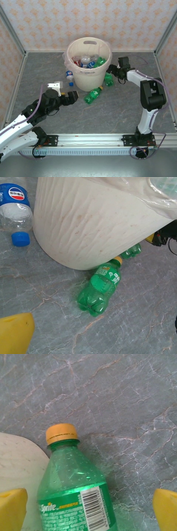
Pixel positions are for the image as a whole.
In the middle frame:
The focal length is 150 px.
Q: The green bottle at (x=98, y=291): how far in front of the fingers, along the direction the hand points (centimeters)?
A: 16.2 centimeters
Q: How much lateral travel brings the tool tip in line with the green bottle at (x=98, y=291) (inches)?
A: Left 0.4 inches
